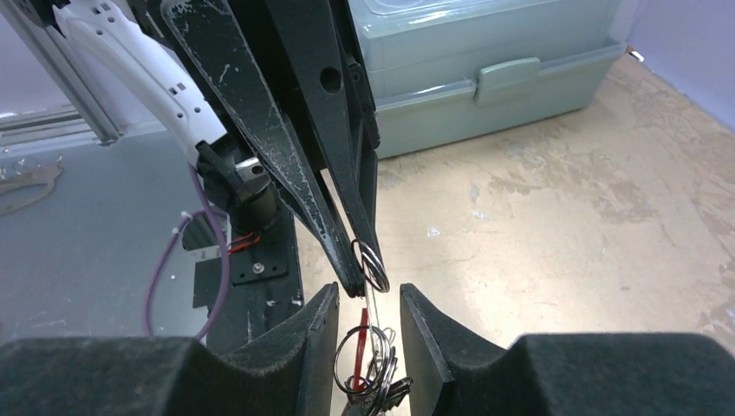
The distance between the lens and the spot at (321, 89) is 13.7cm.
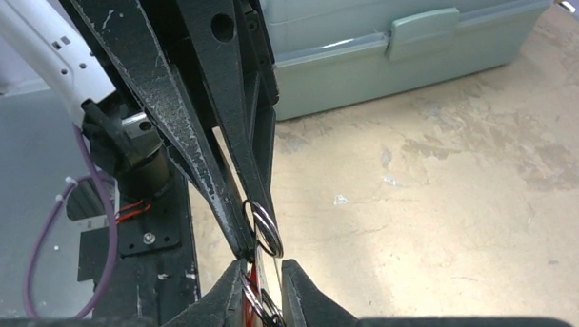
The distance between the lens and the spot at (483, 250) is 45.4cm.
